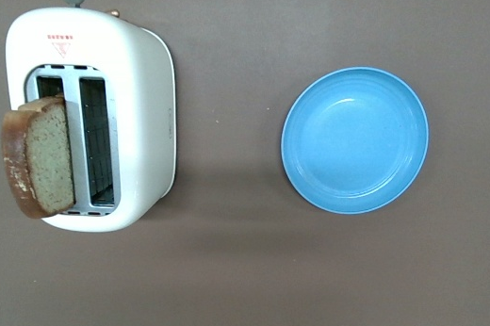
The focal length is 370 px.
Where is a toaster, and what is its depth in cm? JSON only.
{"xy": [110, 67], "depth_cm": 34.2}
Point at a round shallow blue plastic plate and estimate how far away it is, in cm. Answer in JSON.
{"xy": [355, 134], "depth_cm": 50.7}
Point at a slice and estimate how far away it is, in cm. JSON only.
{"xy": [35, 142], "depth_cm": 31.1}
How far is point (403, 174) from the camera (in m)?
0.51
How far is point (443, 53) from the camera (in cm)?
47.7
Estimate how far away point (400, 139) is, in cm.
50.5
